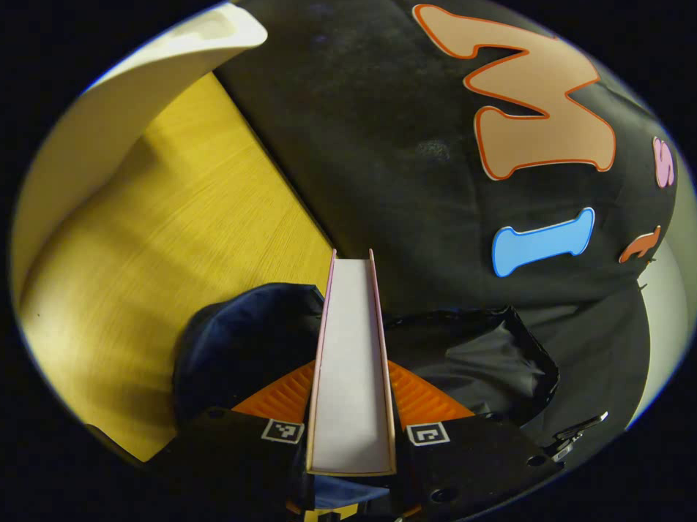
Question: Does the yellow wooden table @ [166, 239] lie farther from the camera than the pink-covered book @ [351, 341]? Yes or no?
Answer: Yes

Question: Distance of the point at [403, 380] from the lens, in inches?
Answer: Estimated at 4.3 inches.

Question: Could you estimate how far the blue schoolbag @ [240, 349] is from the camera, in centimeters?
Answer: 18.4 centimeters, roughly.

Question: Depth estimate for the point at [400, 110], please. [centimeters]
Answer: Around 22.8 centimeters.

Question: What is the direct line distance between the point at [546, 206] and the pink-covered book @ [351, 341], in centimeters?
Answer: ~43.2 centimeters

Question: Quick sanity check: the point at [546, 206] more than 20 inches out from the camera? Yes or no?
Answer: No

